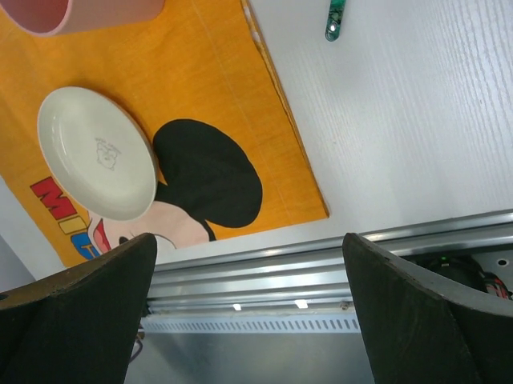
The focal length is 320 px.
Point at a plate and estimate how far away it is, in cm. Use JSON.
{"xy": [97, 151], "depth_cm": 45.3}
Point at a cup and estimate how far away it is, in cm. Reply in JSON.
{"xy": [43, 18], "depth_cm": 25.6}
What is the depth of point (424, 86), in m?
0.277
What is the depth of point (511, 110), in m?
0.262
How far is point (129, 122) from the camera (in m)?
0.380
